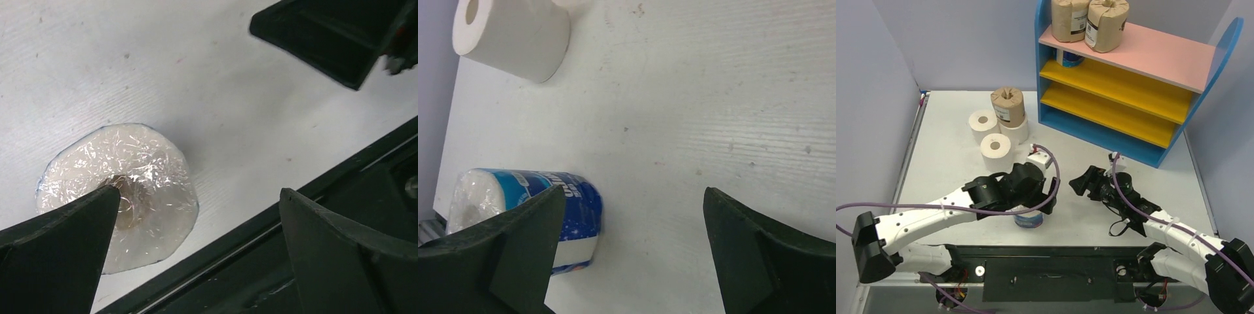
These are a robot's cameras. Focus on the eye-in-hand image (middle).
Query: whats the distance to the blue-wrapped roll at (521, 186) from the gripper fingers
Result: roughly 13.1 cm
